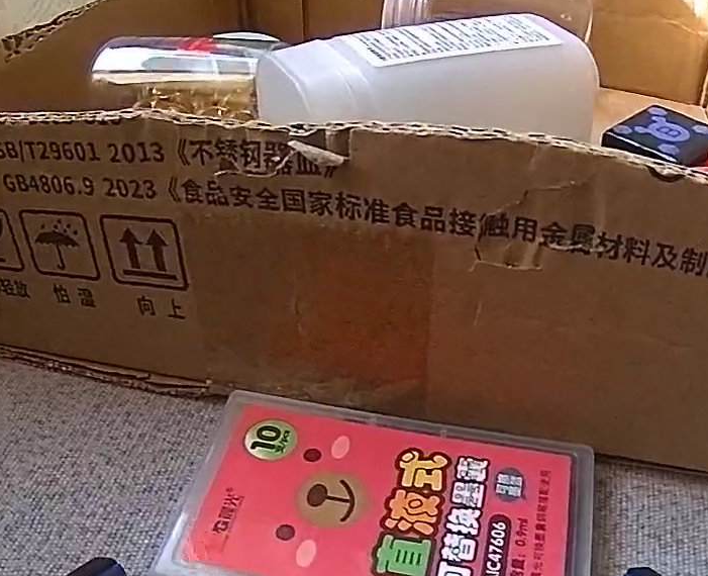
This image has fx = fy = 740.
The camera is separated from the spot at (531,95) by 18.6 cm.
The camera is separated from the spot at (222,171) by 15.1 cm.
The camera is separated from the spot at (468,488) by 15.7 cm.
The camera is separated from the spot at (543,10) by 31.2 cm.
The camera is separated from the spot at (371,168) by 14.3 cm.
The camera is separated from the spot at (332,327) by 16.8 cm.
